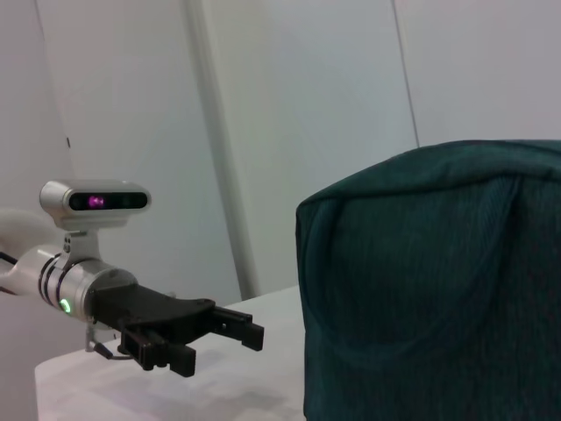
Please verify whether the lens is less than 2 m from the spot at <288, 19>. Yes or no? Answer: yes
In the actual world, the spot at <288, 19> is how far from the spot at <187, 188> (metres)? Number only. Answer: 0.62
Camera distance of the spot at <207, 209> (metres)? Number only. Answer: 1.47
Is it the spot at <187, 188> or the spot at <133, 382> that's closer to the camera? Answer: spot at <133, 382>
Estimate the distance from the camera to the spot at <15, 310>. Report lengths in metres. Number only. Answer: 1.40
What's the camera depth reading for the spot at <181, 51> (metres)? Number only. Answer: 1.42
